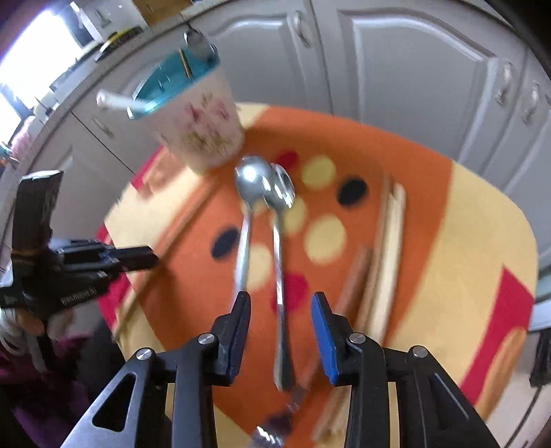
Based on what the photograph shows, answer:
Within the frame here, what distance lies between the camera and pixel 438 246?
140 mm

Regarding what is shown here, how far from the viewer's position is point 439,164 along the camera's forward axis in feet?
0.542

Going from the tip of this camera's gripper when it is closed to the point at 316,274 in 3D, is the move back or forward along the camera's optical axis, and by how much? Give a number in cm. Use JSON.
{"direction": "forward", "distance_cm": 3.2}

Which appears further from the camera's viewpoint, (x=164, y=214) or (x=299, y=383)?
(x=164, y=214)

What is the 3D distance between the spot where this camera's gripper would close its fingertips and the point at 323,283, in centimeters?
4.5

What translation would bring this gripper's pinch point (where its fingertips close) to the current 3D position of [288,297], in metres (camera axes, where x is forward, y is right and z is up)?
(0.031, 0.007, -0.004)

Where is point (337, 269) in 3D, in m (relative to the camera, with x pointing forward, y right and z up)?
(0.158, 0.046, -0.019)

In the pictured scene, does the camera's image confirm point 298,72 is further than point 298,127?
Yes

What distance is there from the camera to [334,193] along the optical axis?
0.185 meters

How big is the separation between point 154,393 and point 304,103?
69.1cm

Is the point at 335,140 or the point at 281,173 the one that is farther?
the point at 335,140

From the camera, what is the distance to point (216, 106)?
6.92 inches

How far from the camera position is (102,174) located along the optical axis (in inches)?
18.38

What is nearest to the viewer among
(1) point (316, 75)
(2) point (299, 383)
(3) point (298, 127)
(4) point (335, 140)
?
(2) point (299, 383)

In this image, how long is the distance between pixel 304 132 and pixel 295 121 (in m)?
0.029

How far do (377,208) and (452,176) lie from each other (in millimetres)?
104

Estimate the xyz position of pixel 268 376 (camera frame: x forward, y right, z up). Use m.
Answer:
(0.139, -0.007, -0.100)

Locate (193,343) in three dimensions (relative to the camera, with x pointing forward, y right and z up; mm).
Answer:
(72, -33, -39)

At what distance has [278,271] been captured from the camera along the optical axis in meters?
0.169

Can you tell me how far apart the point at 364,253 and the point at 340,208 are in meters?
0.046

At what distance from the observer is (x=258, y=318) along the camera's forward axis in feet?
0.525

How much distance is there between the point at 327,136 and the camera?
0.708 feet

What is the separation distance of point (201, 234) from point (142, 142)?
58.6 centimetres

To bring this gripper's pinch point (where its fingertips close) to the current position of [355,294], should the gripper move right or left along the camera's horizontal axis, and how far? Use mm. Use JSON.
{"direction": "right", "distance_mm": 56}

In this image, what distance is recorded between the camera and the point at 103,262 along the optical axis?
0.136m

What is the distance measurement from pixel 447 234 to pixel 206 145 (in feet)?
0.838

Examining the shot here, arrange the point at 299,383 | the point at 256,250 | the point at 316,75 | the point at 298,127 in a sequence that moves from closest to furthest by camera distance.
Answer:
the point at 299,383 < the point at 256,250 < the point at 298,127 < the point at 316,75
